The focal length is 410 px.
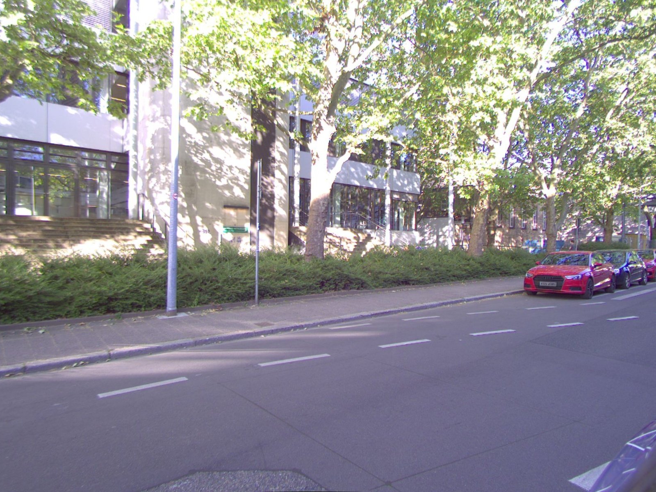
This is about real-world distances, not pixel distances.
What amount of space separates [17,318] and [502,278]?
1627 centimetres

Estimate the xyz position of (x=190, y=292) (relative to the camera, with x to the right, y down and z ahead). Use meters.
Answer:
(-2.99, 0.97, 8.72)

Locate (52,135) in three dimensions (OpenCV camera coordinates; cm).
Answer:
(-1202, -462, 1724)

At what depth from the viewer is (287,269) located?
10.5 metres

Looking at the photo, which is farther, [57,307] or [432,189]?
[432,189]

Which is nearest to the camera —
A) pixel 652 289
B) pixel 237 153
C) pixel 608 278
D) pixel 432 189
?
pixel 608 278

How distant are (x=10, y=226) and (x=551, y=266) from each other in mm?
17140

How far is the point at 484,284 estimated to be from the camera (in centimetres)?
1477

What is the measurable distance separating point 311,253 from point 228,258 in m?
2.31

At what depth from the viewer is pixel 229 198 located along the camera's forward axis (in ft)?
58.0

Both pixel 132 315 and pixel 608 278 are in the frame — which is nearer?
pixel 132 315

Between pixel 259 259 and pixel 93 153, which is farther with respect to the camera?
pixel 93 153

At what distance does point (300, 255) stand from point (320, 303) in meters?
2.67

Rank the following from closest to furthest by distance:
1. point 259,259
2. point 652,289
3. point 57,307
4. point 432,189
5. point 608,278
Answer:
point 57,307, point 259,259, point 608,278, point 652,289, point 432,189

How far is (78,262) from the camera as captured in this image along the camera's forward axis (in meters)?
8.00

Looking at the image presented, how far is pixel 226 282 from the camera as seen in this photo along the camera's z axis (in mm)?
9133

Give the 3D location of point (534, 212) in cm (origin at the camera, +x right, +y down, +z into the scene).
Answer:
(2327, -371, 4699)

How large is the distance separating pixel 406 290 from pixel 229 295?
578 cm

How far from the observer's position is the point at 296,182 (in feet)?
70.2

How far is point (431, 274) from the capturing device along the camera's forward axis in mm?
14116

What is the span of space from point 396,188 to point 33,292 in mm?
28681

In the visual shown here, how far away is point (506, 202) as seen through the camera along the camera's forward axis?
45.4 meters

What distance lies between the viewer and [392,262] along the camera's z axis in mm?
13493
